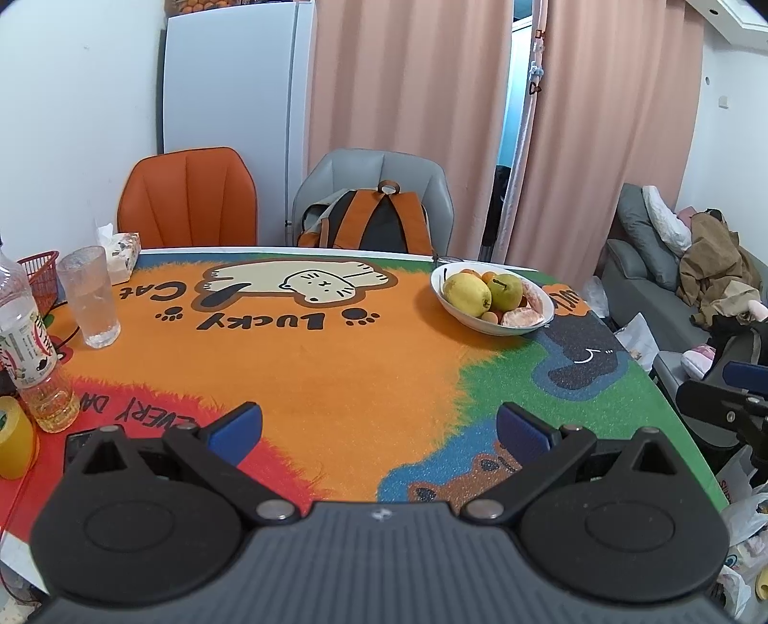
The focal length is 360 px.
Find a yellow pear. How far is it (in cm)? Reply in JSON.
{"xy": [467, 293], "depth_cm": 49.7}
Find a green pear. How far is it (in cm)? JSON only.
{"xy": [505, 291], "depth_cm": 49.9}
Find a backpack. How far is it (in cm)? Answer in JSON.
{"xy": [375, 221], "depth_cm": 93.2}
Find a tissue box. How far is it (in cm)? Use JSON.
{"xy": [123, 255], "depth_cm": 51.8}
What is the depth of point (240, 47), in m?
0.871
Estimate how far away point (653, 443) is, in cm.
7.4
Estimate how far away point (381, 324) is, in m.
0.506
